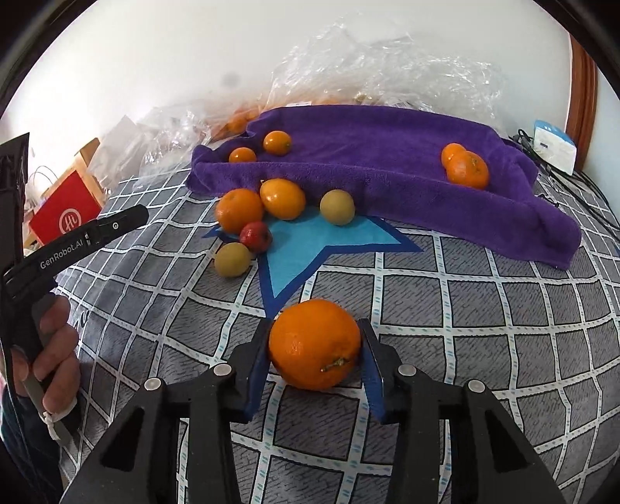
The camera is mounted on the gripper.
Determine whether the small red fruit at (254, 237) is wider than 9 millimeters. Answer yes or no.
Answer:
yes
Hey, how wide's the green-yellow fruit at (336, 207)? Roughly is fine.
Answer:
A gripper closing on the green-yellow fruit at (336, 207) needs an opening of about 26 millimeters.
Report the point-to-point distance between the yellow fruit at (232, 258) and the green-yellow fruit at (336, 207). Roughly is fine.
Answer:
The distance from the yellow fruit at (232, 258) to the green-yellow fruit at (336, 207) is 80 millimeters.
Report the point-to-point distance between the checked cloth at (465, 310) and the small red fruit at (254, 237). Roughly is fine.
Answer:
The direct distance between the checked cloth and the small red fruit at (254, 237) works out to 144 millimeters.
